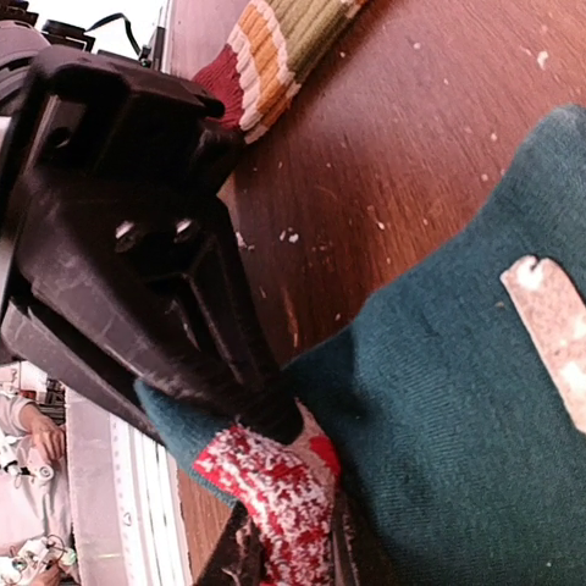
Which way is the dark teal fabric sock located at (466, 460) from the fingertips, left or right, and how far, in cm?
Something like 3.0 cm right.

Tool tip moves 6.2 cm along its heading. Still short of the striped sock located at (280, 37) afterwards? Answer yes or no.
yes

